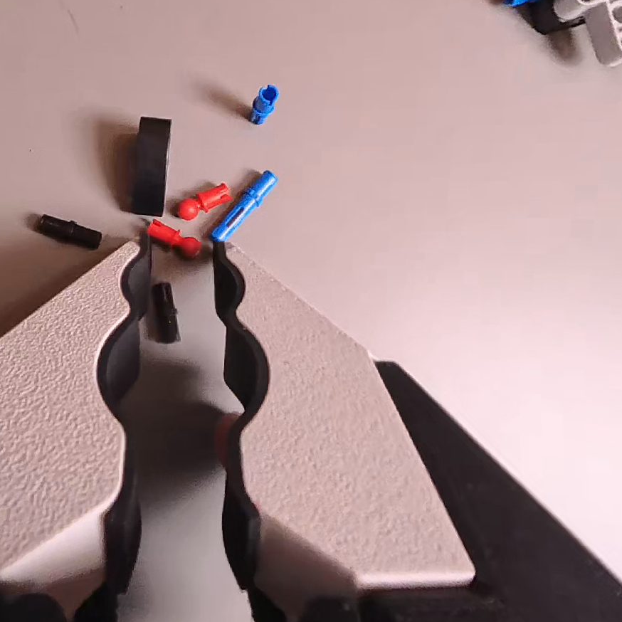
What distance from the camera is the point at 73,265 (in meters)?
0.144

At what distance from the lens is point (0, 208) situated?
13.9 centimetres

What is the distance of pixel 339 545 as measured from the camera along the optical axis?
6.9 cm

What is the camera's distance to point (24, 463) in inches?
2.74

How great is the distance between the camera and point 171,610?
147 mm

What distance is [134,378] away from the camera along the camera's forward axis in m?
0.107

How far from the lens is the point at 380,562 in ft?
0.224

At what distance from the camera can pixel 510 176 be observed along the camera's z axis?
0.182 m

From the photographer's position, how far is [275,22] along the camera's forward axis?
6.46 inches

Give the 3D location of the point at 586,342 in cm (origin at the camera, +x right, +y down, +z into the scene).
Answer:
(7.4, 0.9, 18.5)

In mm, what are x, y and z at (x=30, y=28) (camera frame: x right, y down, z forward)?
(-78, -78, 144)
